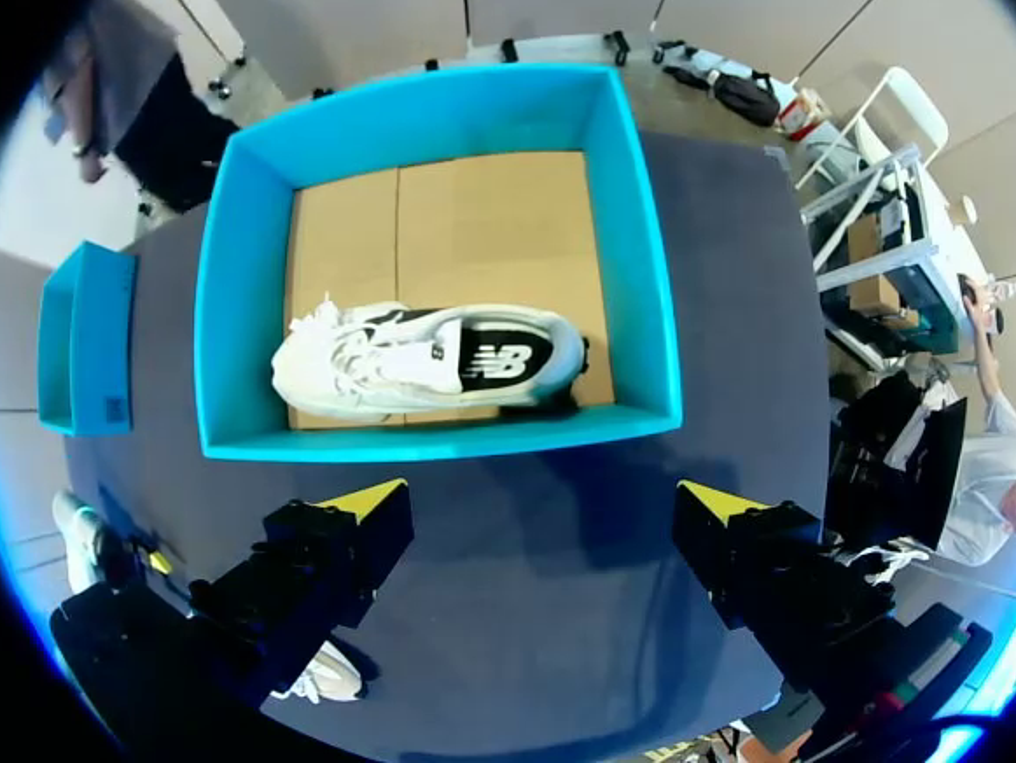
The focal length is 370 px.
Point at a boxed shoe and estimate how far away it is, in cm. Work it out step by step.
Pixel: (424, 363)
Endpoints: (427, 412), (430, 309)
Size in pixels = sqrt((430 - 427)^2 + (412 - 309)^2) = 103 px
True size: about 7.6 cm
Distance = focal length * true size / size in pixels = 370 * 7.6 / 103 = 27.3 cm
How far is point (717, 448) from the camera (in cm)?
37.1
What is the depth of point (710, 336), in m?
0.381
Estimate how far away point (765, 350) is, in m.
0.386
